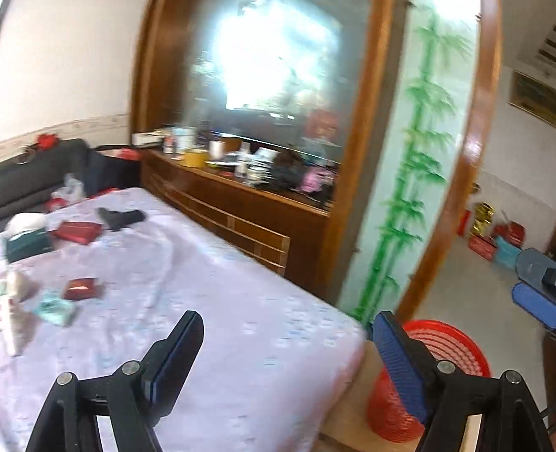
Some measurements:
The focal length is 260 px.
Q: Need depth of the spot at (367, 64) from the camera. I need it in cm.
A: 46.4 cm
Q: How far from the camera would you say the spot at (207, 331) is, in cm?
A: 36.8 cm
Q: I want to know how far the spot at (100, 363) is from the spot at (367, 64). I need it in cm.
A: 74.2 cm
Q: Let me know whether the spot at (143, 244) is farther from the camera than 100 cm. (Y/N)
A: N
Q: Give me the depth of the spot at (153, 47). I need it in cm.
A: 104.6 cm
